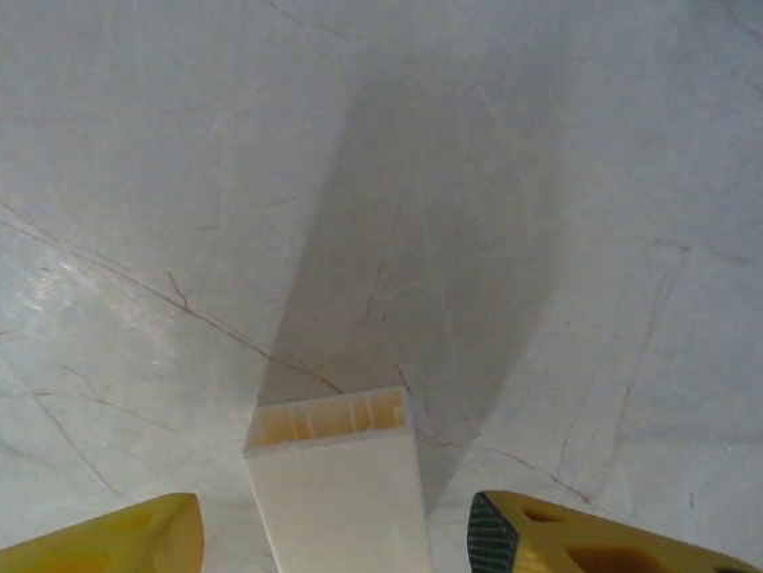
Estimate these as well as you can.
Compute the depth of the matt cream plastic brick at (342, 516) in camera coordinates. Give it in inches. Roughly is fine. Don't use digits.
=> four inches
